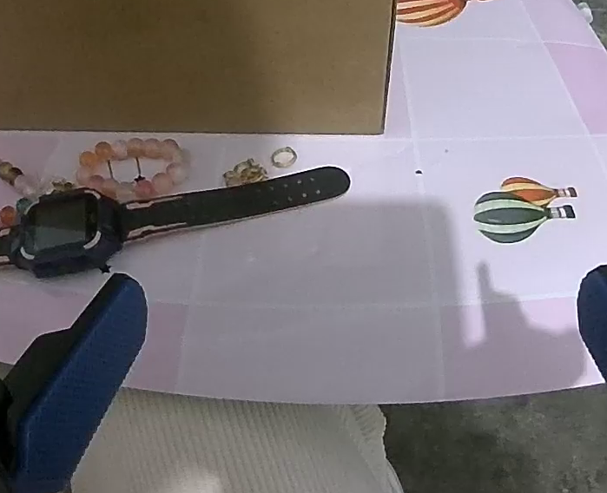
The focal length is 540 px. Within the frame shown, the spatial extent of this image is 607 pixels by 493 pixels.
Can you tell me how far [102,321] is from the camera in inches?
3.71

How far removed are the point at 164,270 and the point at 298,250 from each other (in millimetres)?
59

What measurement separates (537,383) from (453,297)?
5.0 cm

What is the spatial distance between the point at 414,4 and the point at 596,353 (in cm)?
32.1

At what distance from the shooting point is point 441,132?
10.64 inches

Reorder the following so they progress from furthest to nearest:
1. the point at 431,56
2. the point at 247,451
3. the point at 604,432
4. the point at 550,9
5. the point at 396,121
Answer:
1. the point at 604,432
2. the point at 550,9
3. the point at 431,56
4. the point at 396,121
5. the point at 247,451

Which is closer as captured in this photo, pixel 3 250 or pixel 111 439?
pixel 111 439

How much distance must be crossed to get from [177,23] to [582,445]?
0.70m

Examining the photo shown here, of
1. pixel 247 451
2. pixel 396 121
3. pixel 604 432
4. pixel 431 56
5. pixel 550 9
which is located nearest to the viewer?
pixel 247 451

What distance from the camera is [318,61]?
23.3cm

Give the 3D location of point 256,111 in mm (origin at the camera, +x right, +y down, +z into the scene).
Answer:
(-24, -67, 261)

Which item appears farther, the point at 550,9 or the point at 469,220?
the point at 550,9

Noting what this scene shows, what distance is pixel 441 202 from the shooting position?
242mm

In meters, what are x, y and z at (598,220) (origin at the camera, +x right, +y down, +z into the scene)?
(0.140, -0.007, 0.228)

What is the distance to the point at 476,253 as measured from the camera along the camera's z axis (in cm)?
22.5

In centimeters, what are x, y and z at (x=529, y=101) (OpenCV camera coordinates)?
(13.1, -8.1, 28.1)

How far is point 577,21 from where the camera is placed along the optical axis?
13.19 inches

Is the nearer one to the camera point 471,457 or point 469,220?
point 469,220

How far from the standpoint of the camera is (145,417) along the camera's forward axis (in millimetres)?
196

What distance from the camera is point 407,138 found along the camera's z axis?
0.881 ft

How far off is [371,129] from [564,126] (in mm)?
112

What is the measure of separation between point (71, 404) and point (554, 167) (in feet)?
0.81

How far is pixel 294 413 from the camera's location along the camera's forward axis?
20.4 centimetres
